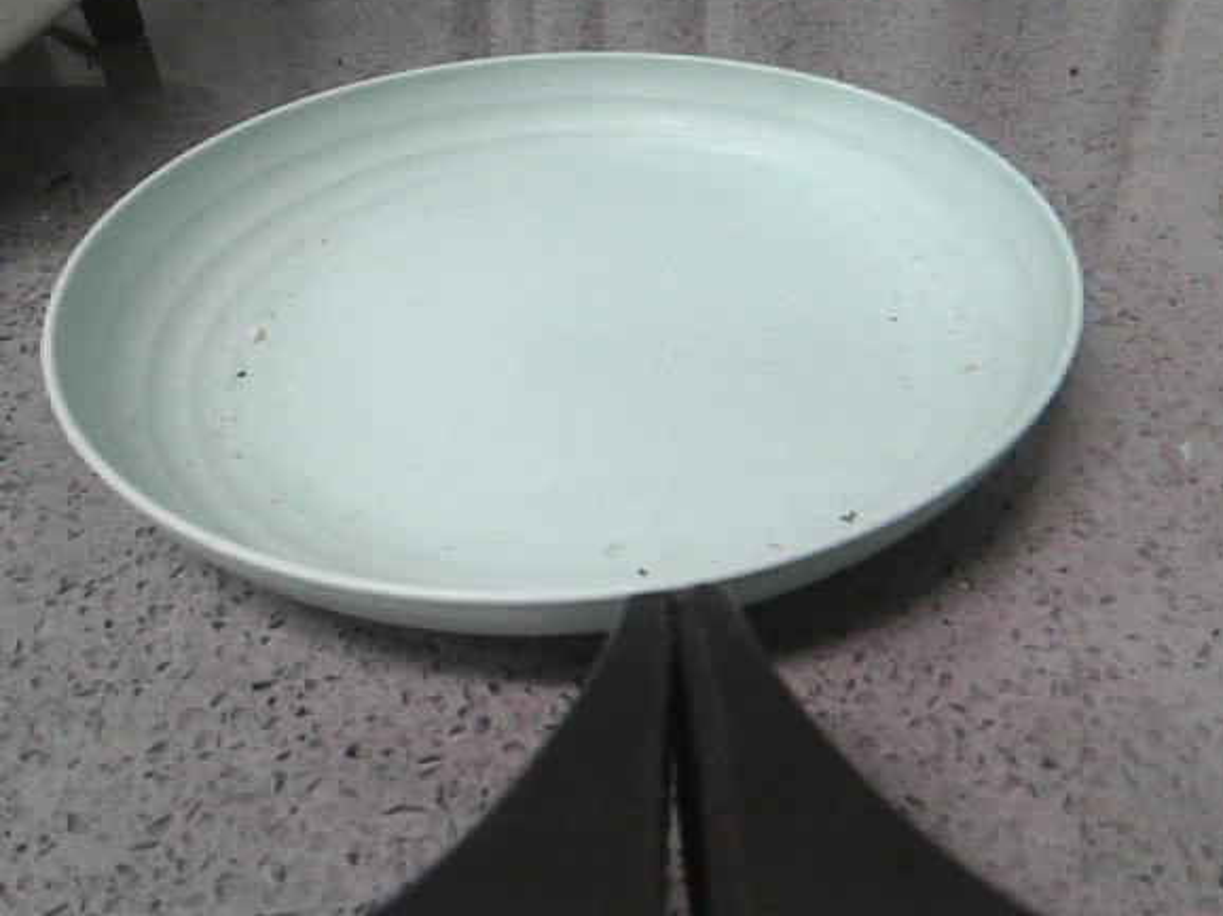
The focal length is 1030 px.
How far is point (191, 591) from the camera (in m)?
0.18
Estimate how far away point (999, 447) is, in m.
0.16
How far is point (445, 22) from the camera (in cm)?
40.3
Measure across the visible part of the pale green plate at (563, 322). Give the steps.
Real size ≈ 18.3 cm
Edges: (43, 362), (1079, 326)
Apparent size = √((1079 − 43)² + (362 − 326)²) = 1037 px
